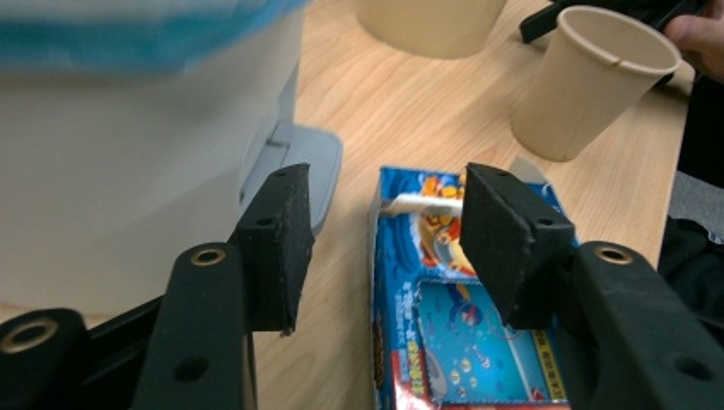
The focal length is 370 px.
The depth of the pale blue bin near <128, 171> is 10.2cm.
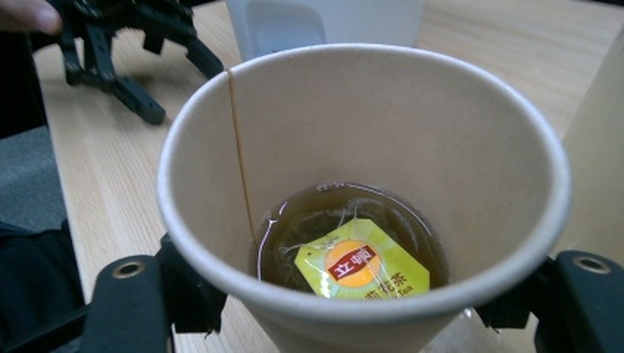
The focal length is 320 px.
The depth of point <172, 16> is 28.8cm.
